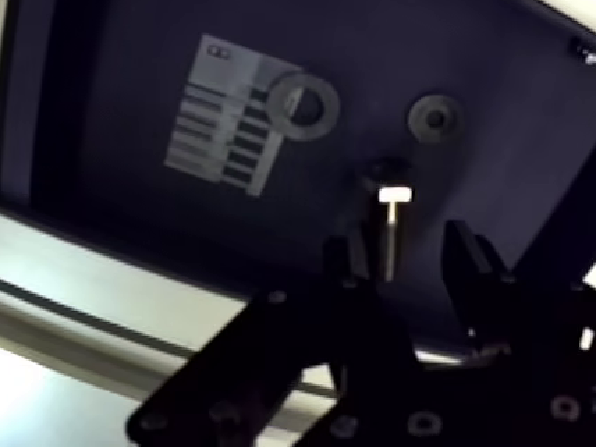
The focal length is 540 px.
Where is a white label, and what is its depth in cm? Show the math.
Pixel: (220, 132)
Edge pixels: (181, 99), (274, 129)
Apparent size = √((274 − 181)² + (129 − 99)²) = 98 px
Physical size ≈ 3.2 cm
Depth = focal length × physical size ÷ apparent size = 540 × 3.2 ÷ 98 = 17.6 cm
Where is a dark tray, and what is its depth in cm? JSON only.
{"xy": [128, 48], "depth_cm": 16.1}
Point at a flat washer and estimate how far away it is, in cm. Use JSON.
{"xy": [302, 102], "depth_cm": 16.9}
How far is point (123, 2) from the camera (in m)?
0.15
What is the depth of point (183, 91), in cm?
16.8
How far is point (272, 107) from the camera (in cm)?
16.9
